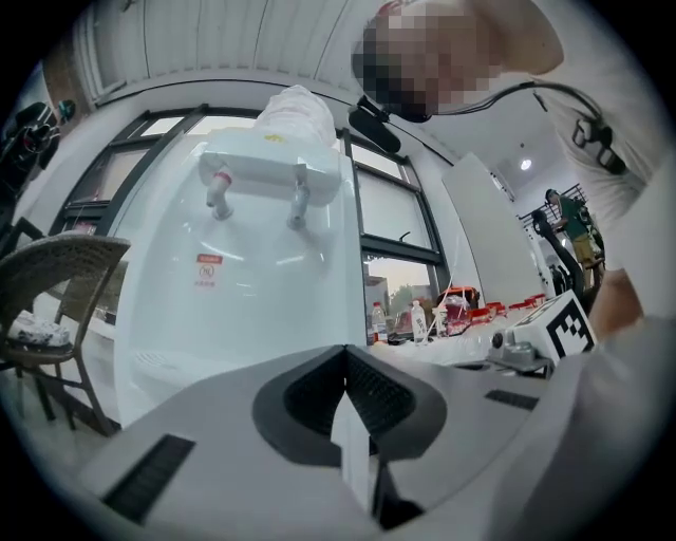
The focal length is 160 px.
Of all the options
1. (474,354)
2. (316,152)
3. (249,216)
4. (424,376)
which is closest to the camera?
(424,376)

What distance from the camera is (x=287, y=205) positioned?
23.4cm

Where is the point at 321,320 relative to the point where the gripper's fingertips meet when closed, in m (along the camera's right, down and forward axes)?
(-0.034, 0.010, 0.086)

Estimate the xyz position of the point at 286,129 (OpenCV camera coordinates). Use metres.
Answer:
(-0.142, -0.360, 0.317)

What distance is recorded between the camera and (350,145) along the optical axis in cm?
135.8

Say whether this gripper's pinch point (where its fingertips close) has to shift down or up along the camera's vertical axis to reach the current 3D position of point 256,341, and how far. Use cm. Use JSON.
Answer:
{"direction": "down", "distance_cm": 2.8}

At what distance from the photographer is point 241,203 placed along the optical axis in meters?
0.205

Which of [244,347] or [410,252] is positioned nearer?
[244,347]

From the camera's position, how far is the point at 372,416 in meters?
0.067

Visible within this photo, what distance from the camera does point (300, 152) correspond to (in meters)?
0.235

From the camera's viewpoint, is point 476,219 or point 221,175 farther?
point 476,219

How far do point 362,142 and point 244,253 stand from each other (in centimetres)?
211.8

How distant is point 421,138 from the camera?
164.5 cm

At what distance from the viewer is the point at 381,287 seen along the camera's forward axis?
1.103 metres

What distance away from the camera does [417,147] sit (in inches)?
67.30

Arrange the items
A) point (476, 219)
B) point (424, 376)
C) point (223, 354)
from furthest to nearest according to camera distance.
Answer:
1. point (476, 219)
2. point (223, 354)
3. point (424, 376)

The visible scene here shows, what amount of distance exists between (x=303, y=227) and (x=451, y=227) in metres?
1.527

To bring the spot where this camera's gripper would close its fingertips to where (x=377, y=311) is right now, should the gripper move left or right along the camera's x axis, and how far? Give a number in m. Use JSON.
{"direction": "right", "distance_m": 0.153}

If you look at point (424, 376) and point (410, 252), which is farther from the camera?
point (410, 252)

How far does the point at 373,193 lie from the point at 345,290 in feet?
4.317

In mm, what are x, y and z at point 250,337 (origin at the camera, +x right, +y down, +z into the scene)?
(-103, 76, 158)

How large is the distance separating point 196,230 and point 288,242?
0.129m

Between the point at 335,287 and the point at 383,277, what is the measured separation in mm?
974

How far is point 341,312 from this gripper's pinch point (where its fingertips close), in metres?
0.091

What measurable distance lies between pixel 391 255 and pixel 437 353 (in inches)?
28.43

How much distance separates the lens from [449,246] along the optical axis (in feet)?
4.232

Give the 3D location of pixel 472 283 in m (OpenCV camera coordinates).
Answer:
(1.003, 0.104, 1.032)
